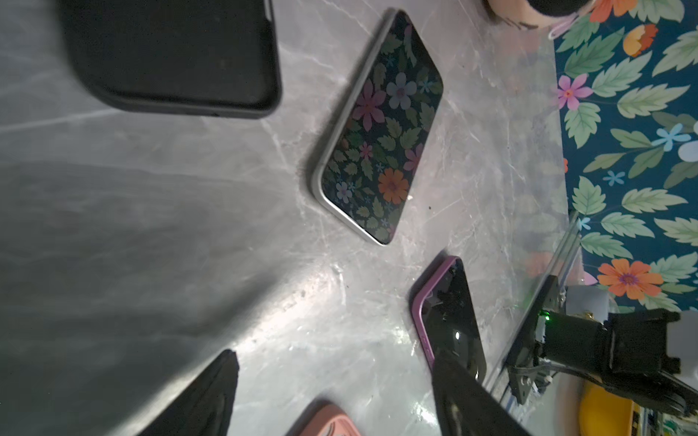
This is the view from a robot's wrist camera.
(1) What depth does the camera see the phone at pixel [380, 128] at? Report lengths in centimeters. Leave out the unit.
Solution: 16.7
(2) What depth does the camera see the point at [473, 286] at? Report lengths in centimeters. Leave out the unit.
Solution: 26.5
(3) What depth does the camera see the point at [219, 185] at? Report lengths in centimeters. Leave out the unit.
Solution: 11.0
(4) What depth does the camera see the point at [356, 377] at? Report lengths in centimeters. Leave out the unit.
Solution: 16.3
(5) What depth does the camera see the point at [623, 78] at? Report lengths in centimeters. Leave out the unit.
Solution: 44.6
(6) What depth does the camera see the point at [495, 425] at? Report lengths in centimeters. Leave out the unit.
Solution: 6.7
